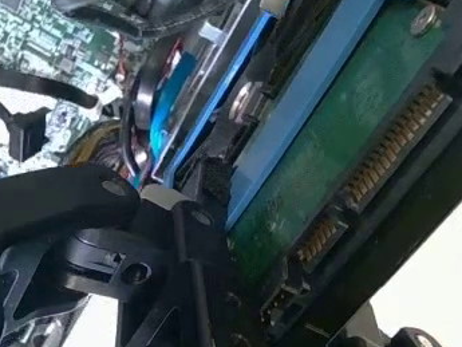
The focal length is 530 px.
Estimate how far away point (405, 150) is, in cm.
9.2
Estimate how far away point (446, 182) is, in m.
0.091
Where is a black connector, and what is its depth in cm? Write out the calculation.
Location: (27, 127)
Edge pixels: (28, 113), (28, 158)
Span in pixels = 158 - 113 = 45 px
True span ~ 1.5 cm
Distance from the camera = focal length * true span / span in pixels = 530 * 1.5 / 45 = 17.7 cm
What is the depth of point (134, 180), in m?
0.281
